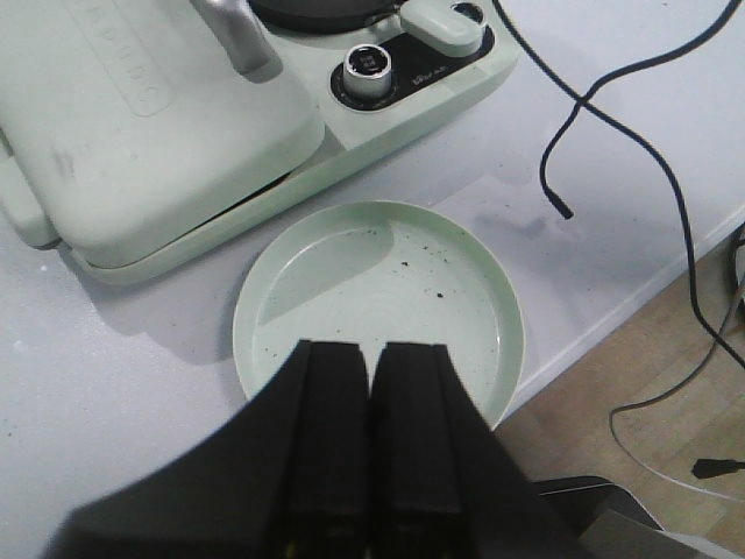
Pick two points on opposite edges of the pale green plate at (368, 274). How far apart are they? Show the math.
Actual span ≈ 18.3 cm
Edges: (242, 291), (520, 322)
Span in the image = √((520 − 242)² + (322 − 291)²) = 280 px
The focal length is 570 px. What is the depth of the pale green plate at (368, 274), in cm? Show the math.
Distance from the camera = focal length × actual span / span in the image = 570 × 18.3 / 280 = 37.3 cm
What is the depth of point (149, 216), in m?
0.311
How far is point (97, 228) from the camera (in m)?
0.305
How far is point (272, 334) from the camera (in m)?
0.373
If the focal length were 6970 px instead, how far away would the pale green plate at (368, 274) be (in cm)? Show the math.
Distance from the camera = focal length × actual span / span in the image = 6970 × 18.3 / 280 = 455.5 cm
